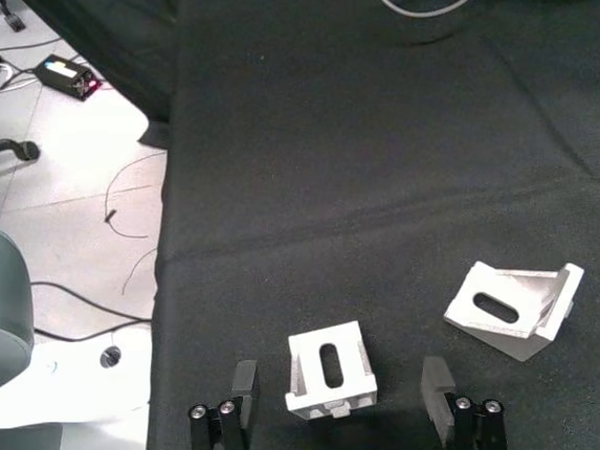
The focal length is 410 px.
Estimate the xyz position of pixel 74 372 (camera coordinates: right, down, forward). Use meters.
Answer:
(-0.369, 0.242, 0.673)

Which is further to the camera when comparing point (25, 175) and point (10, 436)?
point (25, 175)

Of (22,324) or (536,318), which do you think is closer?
(536,318)

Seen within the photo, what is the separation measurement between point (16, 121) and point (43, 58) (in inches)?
11.77

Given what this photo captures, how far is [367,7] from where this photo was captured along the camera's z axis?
0.33 m

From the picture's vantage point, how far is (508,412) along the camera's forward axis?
0.17 metres

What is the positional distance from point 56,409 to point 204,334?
577mm

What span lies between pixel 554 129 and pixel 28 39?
6.406 feet

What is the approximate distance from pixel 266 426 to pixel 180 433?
4.2 cm

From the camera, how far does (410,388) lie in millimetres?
186

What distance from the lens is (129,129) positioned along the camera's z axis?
50.56 inches

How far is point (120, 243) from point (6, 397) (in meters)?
0.48

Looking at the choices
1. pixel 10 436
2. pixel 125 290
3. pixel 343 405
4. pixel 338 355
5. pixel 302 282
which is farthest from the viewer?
pixel 125 290

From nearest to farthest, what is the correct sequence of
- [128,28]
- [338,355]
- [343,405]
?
[343,405] → [338,355] → [128,28]

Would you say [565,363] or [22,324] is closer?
[565,363]

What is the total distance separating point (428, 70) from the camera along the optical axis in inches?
11.30

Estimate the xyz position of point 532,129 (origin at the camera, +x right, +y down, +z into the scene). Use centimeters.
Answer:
(14.2, -5.9, 24.9)

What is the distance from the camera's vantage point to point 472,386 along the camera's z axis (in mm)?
182

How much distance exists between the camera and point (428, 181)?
0.24 metres

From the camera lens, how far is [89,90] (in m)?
1.39

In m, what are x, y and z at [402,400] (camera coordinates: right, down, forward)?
(0.047, 0.080, 0.184)

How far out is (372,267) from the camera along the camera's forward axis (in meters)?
0.22

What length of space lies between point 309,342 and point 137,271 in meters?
0.93
